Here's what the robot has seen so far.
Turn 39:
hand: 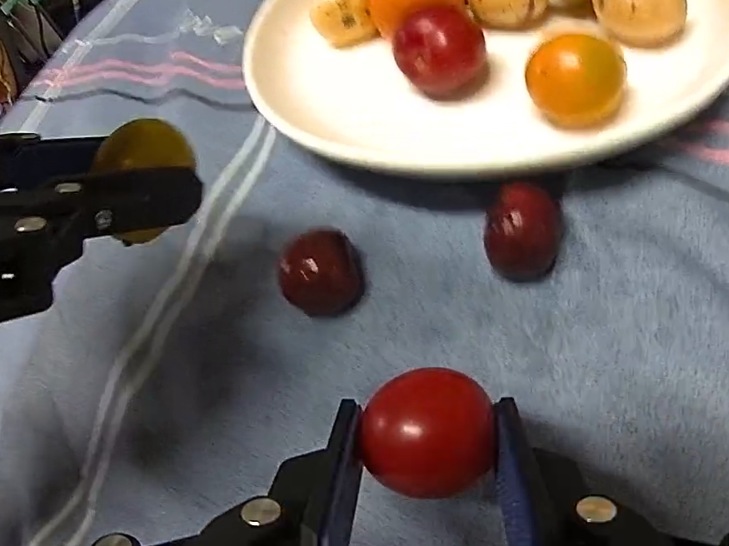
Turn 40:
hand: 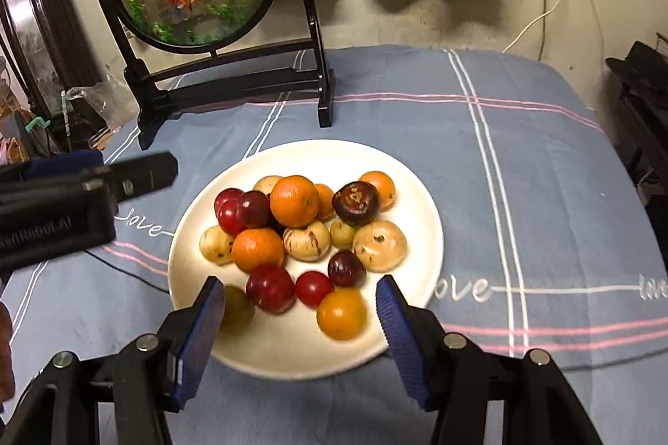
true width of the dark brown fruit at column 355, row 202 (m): 0.039
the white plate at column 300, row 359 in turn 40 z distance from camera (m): 0.213
